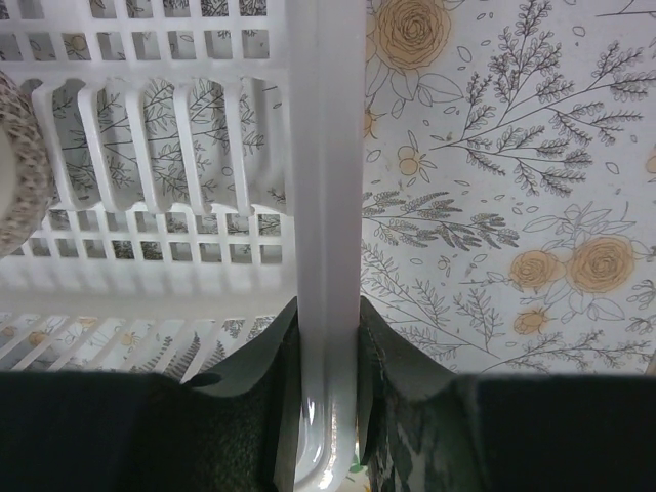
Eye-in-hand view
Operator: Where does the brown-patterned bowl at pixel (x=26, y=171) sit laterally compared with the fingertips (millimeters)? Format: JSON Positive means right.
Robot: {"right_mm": -179}
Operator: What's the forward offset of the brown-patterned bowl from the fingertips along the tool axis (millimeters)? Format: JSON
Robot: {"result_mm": 103}
